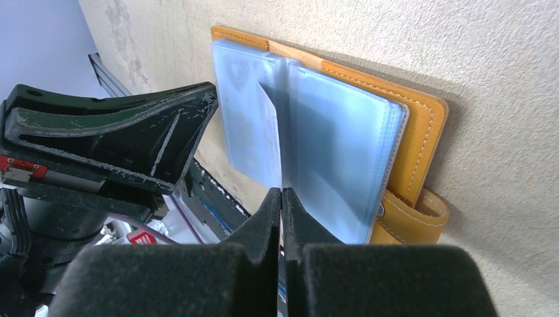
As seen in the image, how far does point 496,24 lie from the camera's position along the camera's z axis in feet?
0.268

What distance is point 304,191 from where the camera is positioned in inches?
6.78

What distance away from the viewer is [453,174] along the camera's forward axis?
0.111m

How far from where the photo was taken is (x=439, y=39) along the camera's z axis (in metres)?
0.094

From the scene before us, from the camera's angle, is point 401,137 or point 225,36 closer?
point 401,137

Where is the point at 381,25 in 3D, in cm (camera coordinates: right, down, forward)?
(3.6, -5.2, 10.7)

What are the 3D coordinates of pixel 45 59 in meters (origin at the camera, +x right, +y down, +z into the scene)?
(-0.445, -0.193, 0.525)

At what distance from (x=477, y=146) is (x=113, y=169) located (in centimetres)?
19.0

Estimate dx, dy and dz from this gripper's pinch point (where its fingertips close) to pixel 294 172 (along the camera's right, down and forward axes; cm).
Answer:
(0.8, -1.0, 2.4)

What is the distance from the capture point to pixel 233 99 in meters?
0.187

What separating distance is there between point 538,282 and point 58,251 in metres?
0.253

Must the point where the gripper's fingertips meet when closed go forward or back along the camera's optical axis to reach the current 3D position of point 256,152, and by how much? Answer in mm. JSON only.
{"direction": "forward", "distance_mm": 45}

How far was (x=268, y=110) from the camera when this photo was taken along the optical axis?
0.159 meters

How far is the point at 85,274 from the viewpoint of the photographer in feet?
0.104

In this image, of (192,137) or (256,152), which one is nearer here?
(256,152)

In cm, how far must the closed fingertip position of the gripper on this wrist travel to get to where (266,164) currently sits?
4.5

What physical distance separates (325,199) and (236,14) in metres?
0.120

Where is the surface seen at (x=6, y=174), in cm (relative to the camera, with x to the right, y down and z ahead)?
(-13.6, 0.5, 13.8)

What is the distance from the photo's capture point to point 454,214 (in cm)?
11.8

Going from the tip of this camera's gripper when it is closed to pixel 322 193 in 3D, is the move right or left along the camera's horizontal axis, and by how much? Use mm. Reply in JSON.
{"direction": "right", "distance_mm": 22}

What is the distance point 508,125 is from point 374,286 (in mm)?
89

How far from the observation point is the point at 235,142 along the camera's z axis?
208 mm

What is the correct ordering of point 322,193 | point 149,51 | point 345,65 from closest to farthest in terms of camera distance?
point 345,65
point 322,193
point 149,51

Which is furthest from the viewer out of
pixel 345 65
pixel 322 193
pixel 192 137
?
pixel 192 137

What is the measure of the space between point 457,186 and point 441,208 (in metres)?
0.011

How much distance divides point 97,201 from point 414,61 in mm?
185

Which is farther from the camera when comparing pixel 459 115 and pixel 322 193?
pixel 322 193
